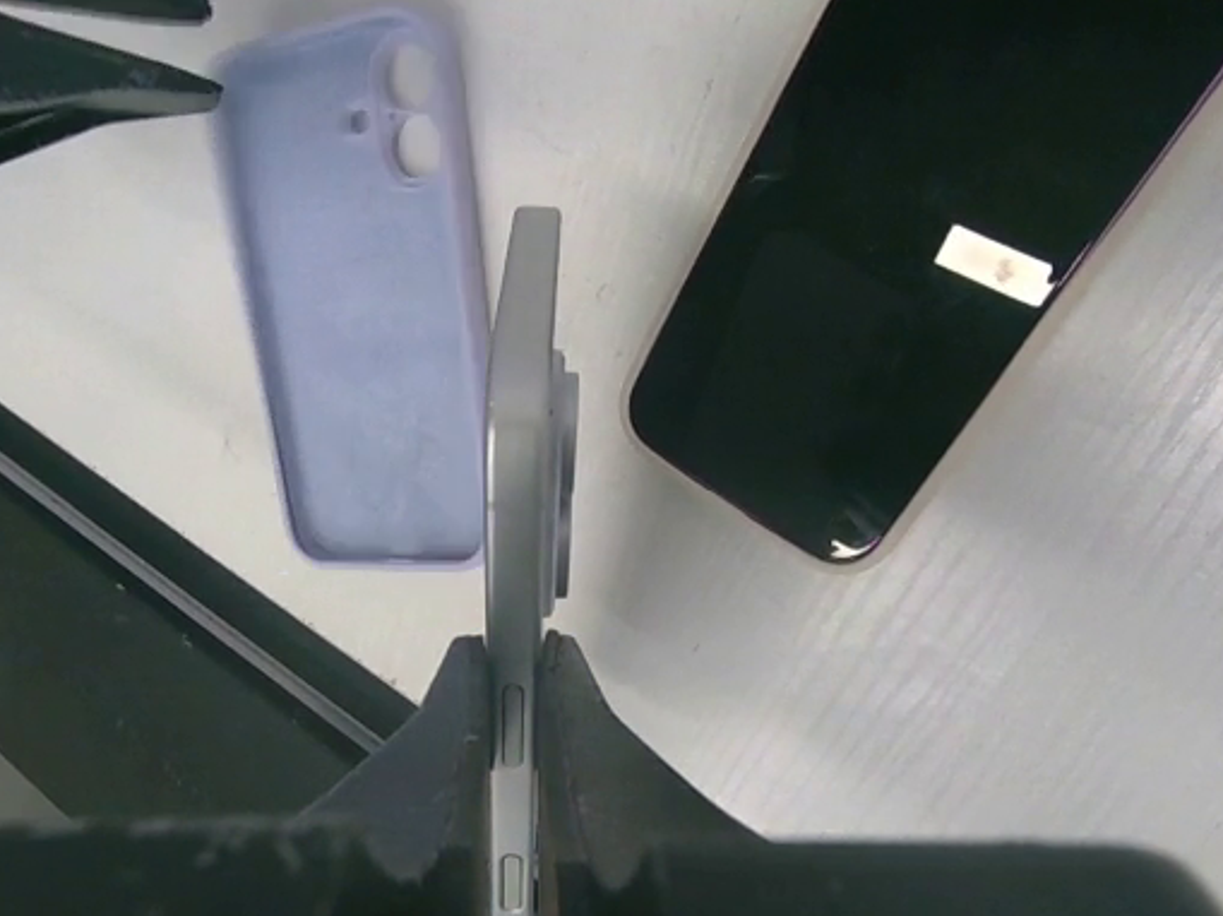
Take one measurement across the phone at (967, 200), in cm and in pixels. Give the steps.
Real size ≈ 6.9 cm
Edge pixels: (794, 74), (1068, 275)
Size in pixels = √((1068 − 794)² + (275 − 74)²) = 340 px
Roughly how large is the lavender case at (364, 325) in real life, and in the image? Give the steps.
Real size ≈ 15.4 cm
Edge pixels: (332, 25), (389, 561)
Size in pixels = √((389 − 332)² + (561 − 25)²) = 539 px
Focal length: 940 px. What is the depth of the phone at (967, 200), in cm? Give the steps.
Distance from the camera = focal length × real size / size in pixels = 940 × 6.9 / 340 = 19.1 cm
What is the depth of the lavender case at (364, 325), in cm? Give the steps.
Distance from the camera = focal length × real size / size in pixels = 940 × 15.4 / 539 = 26.9 cm
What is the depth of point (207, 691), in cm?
35.1
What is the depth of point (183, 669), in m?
0.355
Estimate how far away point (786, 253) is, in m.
0.205
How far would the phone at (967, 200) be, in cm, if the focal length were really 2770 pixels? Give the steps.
Distance from the camera = focal length × real size / size in pixels = 2770 × 6.9 / 340 = 56.2 cm
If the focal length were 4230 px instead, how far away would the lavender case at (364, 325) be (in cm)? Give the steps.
Distance from the camera = focal length × real size / size in pixels = 4230 × 15.4 / 539 = 120.9 cm
